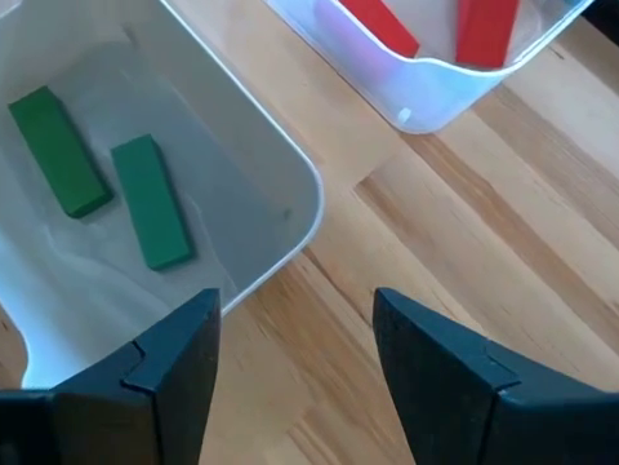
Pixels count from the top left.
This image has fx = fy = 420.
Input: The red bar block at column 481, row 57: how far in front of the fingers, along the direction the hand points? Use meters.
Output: It's 0.173 m.
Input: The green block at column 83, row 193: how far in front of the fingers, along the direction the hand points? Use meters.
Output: It's 0.130 m.
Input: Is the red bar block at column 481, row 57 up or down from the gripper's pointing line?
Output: In the tool frame, pointing straight at the red bar block at column 481, row 57 requires the gripper to move up.
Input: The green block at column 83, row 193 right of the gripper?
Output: No
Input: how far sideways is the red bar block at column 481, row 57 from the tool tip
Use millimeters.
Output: For the red bar block at column 481, row 57: 119 mm right.
